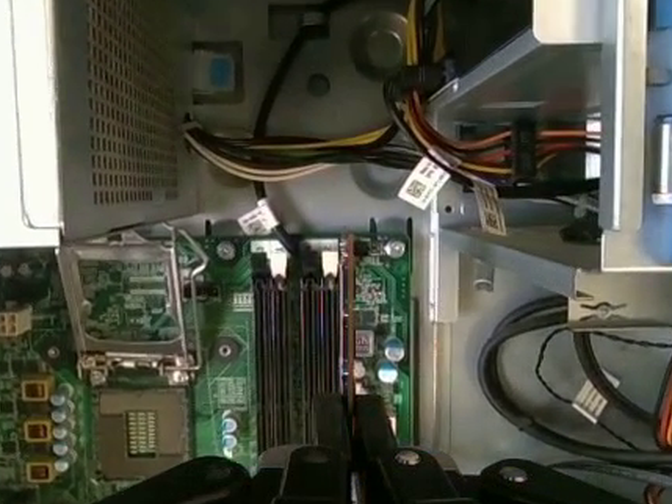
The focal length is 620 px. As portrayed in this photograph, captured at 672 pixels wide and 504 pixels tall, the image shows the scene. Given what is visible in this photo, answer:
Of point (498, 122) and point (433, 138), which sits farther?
point (498, 122)

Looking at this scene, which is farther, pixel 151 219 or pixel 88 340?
pixel 88 340

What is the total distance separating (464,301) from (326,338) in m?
0.067

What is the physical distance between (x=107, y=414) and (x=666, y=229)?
0.753 ft

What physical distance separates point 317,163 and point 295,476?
0.169 m

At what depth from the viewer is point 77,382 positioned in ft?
0.866

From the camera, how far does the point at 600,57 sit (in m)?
0.129

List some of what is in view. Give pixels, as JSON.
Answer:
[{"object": "ram", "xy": [348, 334]}]

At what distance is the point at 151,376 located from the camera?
0.265 metres

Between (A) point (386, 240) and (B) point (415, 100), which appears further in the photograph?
(A) point (386, 240)

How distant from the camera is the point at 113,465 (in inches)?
10.52

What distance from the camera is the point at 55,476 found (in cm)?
26.8

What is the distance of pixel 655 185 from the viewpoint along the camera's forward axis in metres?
0.119

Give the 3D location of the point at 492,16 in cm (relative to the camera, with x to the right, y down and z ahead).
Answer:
(3.6, -5.5, 14.4)

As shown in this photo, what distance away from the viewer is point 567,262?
142 millimetres

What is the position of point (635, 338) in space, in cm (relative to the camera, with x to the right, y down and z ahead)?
(13.3, 3.9, 28.2)

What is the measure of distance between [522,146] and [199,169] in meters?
0.133

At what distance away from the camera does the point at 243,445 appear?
27.1cm
